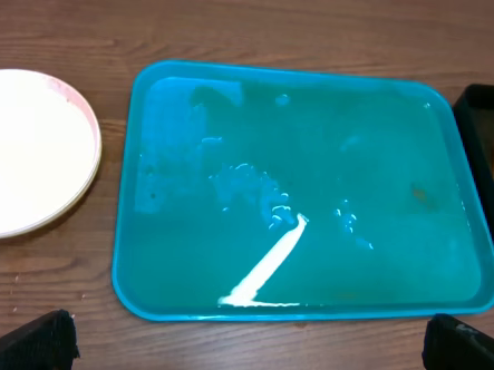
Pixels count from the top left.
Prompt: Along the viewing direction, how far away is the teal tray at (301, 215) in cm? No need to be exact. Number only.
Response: 40

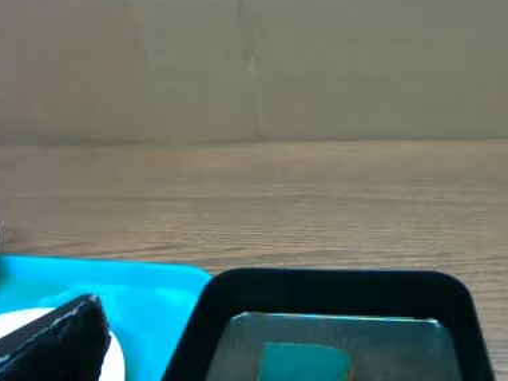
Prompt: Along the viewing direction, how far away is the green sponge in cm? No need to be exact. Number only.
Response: 25

